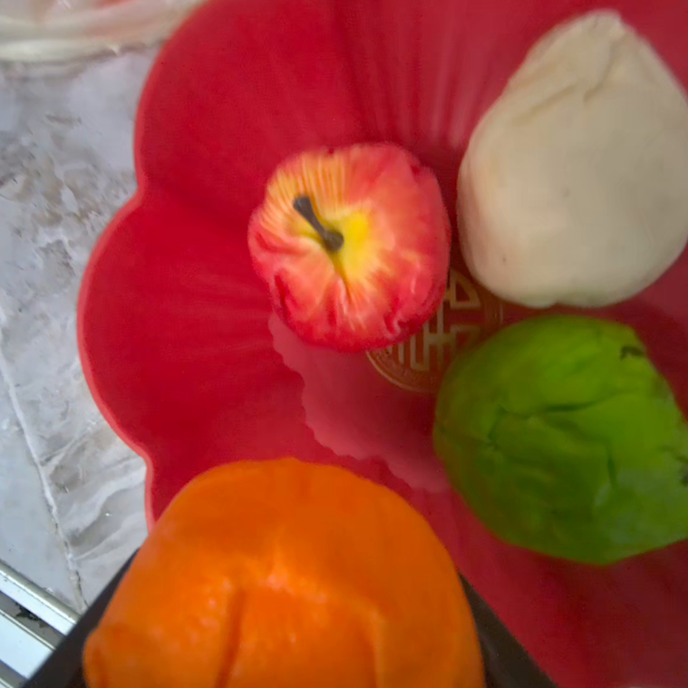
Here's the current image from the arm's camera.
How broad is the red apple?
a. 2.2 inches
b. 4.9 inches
a
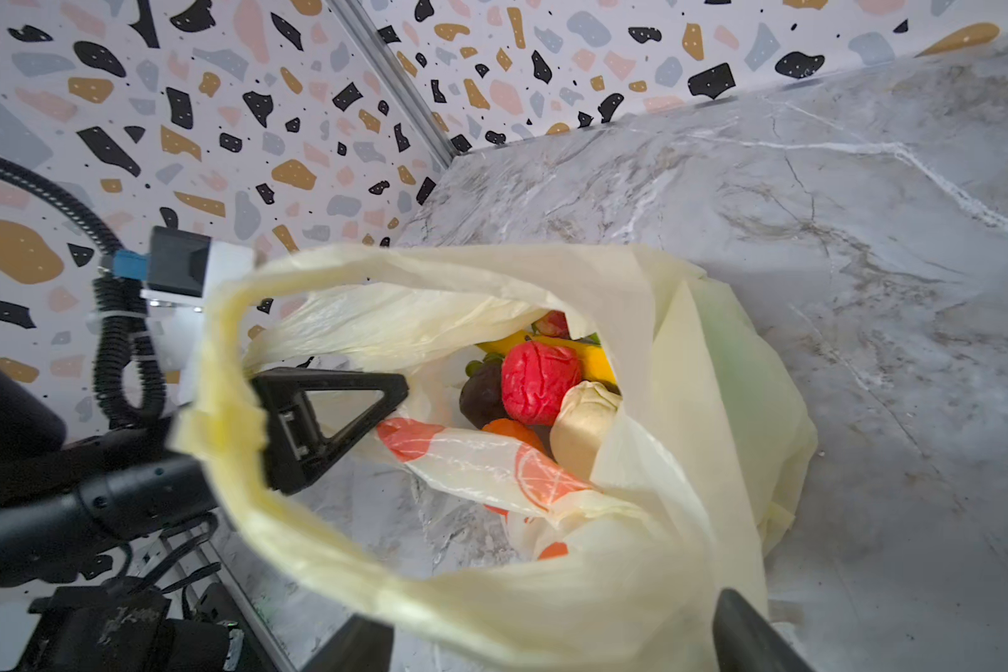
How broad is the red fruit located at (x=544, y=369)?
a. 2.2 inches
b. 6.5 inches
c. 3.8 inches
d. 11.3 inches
a
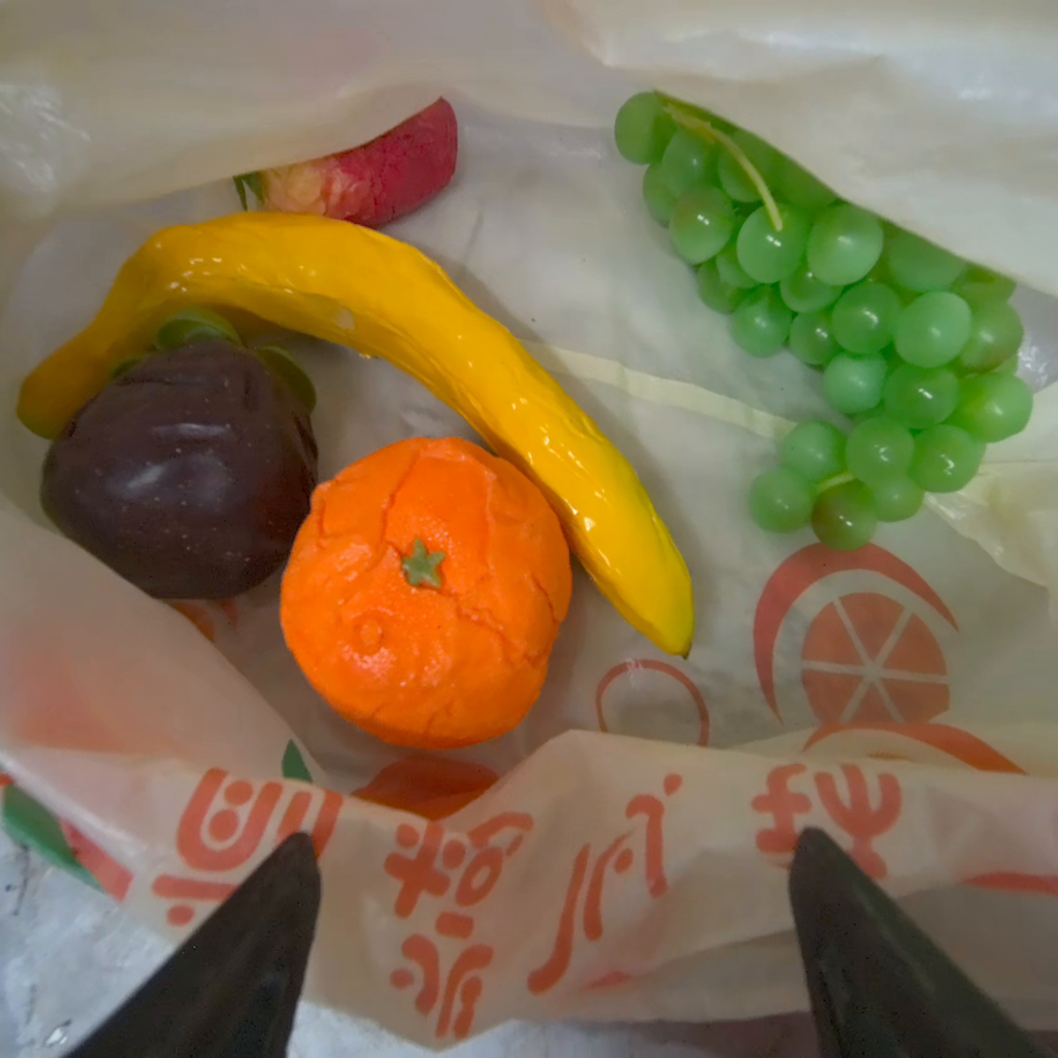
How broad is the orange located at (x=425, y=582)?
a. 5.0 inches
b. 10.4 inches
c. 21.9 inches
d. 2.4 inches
d
